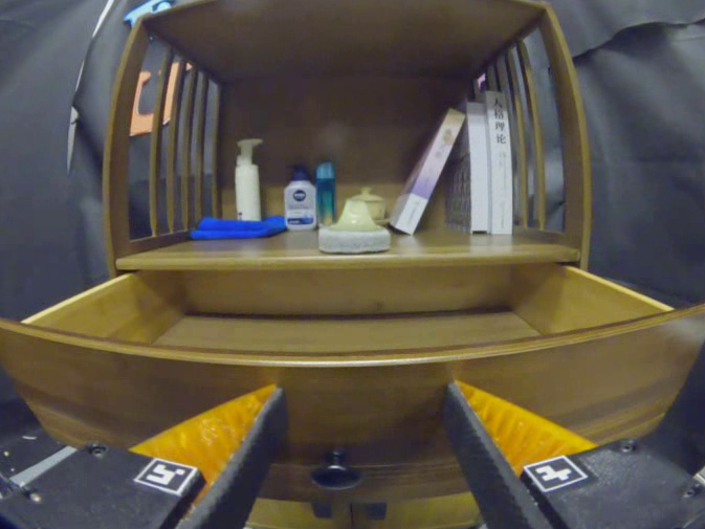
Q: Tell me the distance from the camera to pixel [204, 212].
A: 0.584 metres
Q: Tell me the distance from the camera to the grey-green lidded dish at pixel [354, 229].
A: 0.327 metres
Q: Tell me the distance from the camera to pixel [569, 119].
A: 0.290 metres
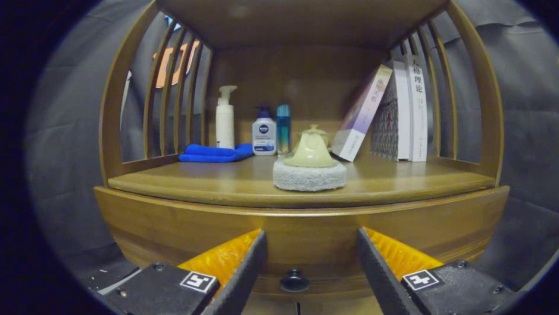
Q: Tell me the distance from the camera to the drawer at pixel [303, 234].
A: 0.139 metres
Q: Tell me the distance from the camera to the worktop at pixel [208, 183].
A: 0.201 metres
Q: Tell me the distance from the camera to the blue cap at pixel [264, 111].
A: 0.464 metres
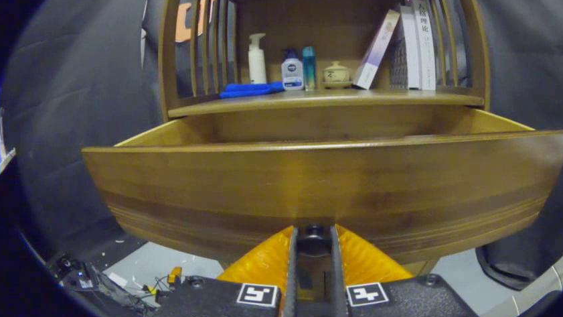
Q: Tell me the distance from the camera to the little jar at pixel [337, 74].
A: 0.491 metres
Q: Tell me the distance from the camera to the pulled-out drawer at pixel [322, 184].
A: 0.135 metres
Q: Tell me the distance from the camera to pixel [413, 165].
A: 0.118 metres
